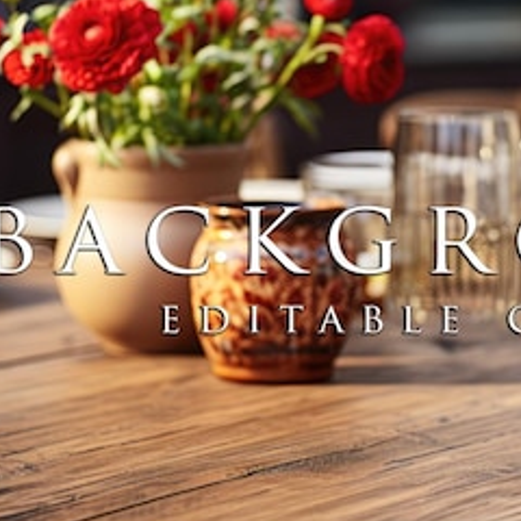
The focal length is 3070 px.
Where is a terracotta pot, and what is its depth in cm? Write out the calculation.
Position in the image: (126, 233)
Endpoints: (107, 350), (179, 150)
Apparent size = √((179 - 107)² + (350 - 150)²) = 213 px
True size ≈ 12.7 cm
Depth = focal length × true size / apparent size = 3070 × 12.7 / 213 = 183.0 cm
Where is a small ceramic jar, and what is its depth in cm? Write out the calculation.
Position in the image: (272, 294)
Endpoints: (257, 205), (287, 380)
Apparent size = √((287 - 257)² + (380 - 205)²) = 178 px
True size ≈ 10.3 cm
Depth = focal length × true size / apparent size = 3070 × 10.3 / 178 = 177.6 cm
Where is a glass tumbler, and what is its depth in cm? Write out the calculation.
Position in the image: (456, 220)
Endpoints: (452, 341), (461, 109)
Apparent size = √((461 - 452)² + (341 - 109)²) = 232 px
True size ≈ 14.7 cm
Depth = focal length × true size / apparent size = 3070 × 14.7 / 232 = 194.5 cm
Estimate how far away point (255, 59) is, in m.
1.83
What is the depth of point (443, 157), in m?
1.92
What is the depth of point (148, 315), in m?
1.83
